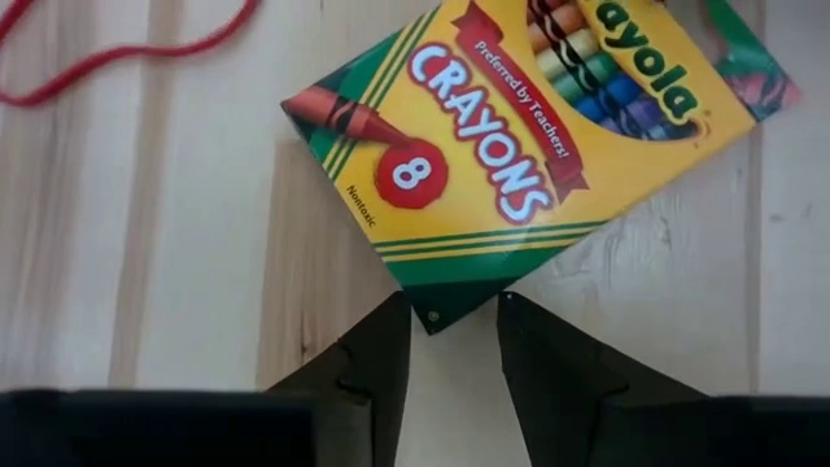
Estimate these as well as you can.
The side offset from the fingertips to the yellow-and-green Crayola crayon box located at x=523, y=112 works out to 1.5 centimeters to the right.
